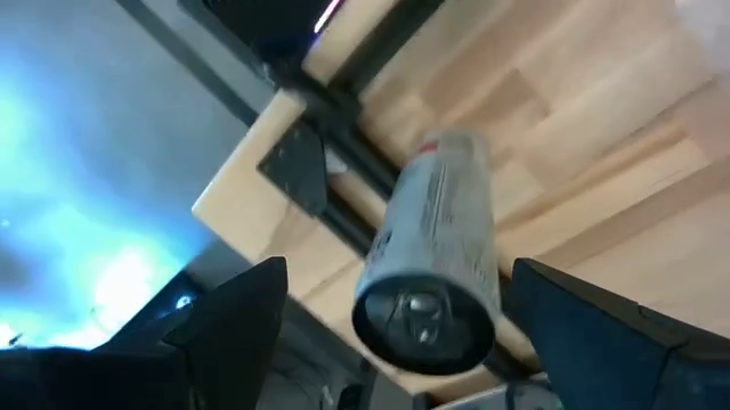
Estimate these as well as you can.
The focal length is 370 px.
Give an estimate of the distance between the spot at pixel (164, 210) and the silver can @ (439, 251).
[a] 88.0 cm
[b] 377.1 cm
[c] 182.1 cm
[d] 780.7 cm

c

In this picture, how far from the camera is the silver can @ (439, 251)?
[a] 7.1 cm
[b] 13.8 cm

b

Tell me how far into the scene the spot at pixel (112, 269) sits, measured from the camera.
[a] 1261.3 cm
[b] 376.4 cm
[c] 689.0 cm
[d] 205.6 cm

d

